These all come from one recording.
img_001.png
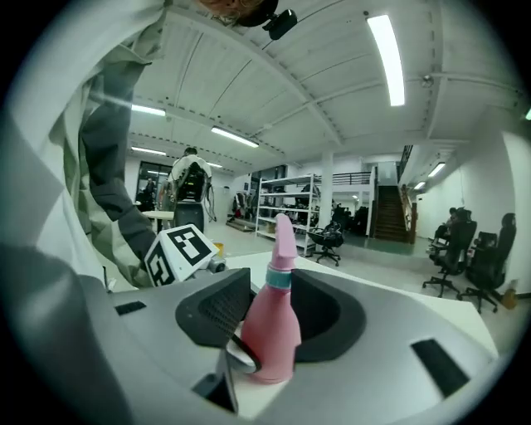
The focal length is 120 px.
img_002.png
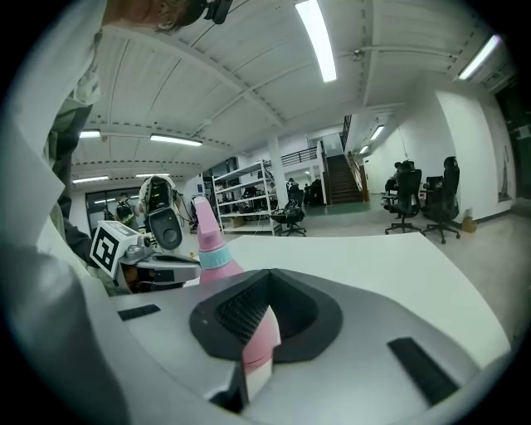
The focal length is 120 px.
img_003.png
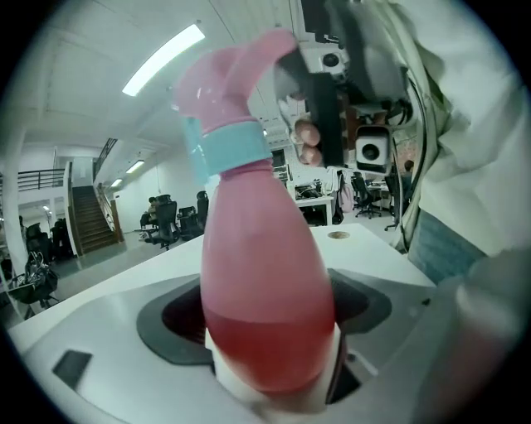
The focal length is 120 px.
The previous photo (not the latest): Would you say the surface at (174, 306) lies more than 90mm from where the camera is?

no

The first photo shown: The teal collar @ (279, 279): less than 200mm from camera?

yes

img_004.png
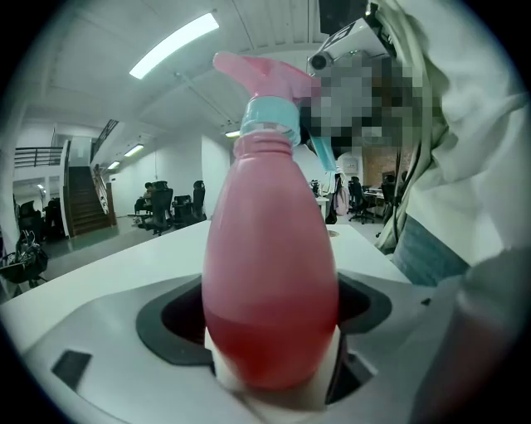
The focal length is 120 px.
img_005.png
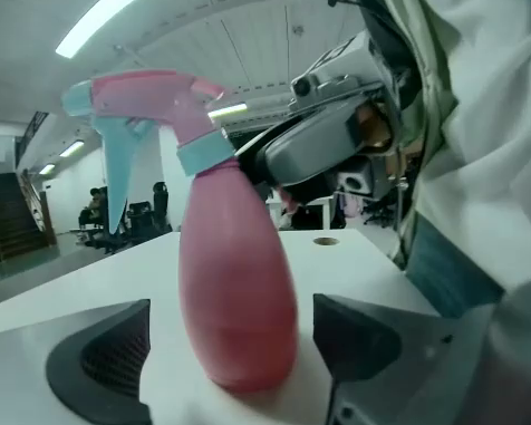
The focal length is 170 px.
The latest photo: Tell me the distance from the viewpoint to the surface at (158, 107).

I'd estimate 69mm.

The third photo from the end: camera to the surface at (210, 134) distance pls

The surface at (210, 134) sits about 53mm away.

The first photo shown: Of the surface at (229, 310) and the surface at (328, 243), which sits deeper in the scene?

The surface at (328, 243) lies farther out.

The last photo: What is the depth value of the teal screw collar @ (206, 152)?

Roughly 75mm from the viewpoint.

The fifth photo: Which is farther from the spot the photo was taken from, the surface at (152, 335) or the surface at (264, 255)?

The surface at (152, 335) is further away.

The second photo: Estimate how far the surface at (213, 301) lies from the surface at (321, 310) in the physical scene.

Somewhere around 56mm.

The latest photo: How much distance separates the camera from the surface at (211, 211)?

The depth is 72mm.

